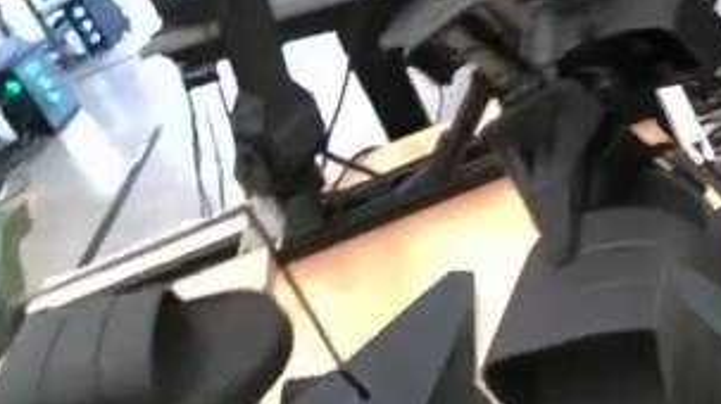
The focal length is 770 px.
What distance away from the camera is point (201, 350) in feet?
1.43

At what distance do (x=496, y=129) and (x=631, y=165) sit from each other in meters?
0.08

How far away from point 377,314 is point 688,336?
0.61 meters

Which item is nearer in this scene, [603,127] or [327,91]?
[603,127]

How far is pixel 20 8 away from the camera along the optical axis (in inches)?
218.25

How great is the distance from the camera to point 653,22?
35.0 centimetres

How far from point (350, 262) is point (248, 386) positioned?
0.39 metres

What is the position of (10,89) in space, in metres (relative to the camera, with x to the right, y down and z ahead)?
(-2.228, -0.744, 5.382)

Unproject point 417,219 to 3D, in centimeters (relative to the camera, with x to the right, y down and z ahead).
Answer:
(6.2, 1.8, 80.6)

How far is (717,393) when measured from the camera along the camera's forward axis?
81 mm

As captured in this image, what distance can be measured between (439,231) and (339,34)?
51.0 centimetres

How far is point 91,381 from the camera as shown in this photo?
0.40 meters

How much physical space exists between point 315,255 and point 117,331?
0.41m

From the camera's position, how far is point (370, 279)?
749mm

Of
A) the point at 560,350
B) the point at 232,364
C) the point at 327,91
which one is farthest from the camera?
the point at 327,91

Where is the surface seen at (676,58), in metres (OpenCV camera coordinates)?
(0.156, -0.071, 0.357)

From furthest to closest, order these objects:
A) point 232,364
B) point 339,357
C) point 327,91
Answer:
point 327,91
point 339,357
point 232,364

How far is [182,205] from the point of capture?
3621 millimetres

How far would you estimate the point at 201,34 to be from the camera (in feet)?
4.35

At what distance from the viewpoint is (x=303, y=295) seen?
0.77 m

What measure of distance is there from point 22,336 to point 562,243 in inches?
11.61

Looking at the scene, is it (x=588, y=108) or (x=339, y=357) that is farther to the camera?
(x=339, y=357)
